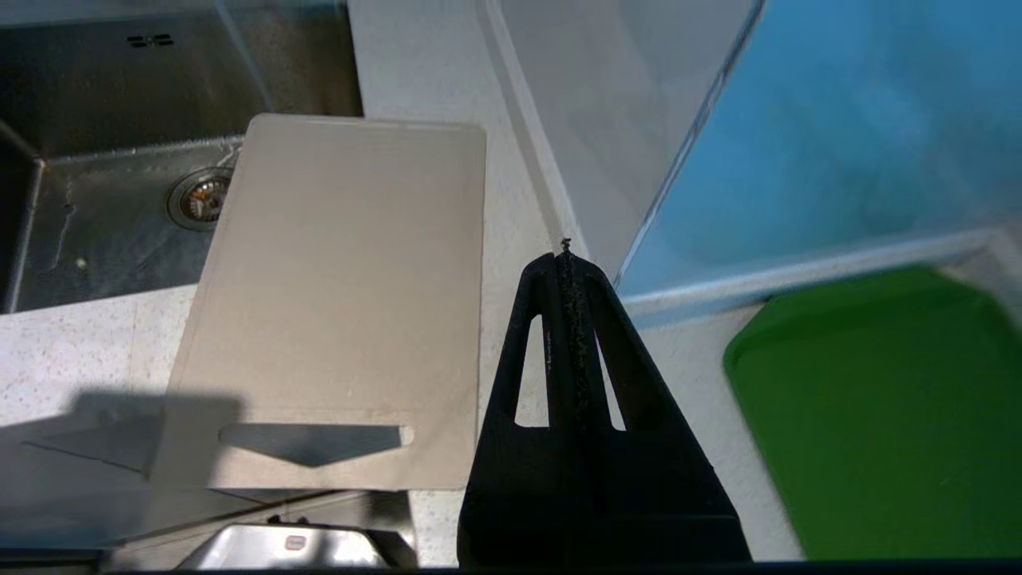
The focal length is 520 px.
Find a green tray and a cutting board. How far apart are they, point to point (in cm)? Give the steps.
Green tray: pixel (874, 360), depth ≈ 46.2 cm
Cutting board: pixel (331, 338), depth ≈ 44.5 cm
Gap in the image plane ≈ 48.4 cm
Depth gap = 46.2 - 44.5 = 1.7 cm
Straight-line distance = sqrt(gap in the image plane^2 + depth gap^2) = sqrt(48.4^2 + 1.7^2) = 48.4 cm
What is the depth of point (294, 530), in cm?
97.2
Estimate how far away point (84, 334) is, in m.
0.437
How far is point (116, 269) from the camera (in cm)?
68.8
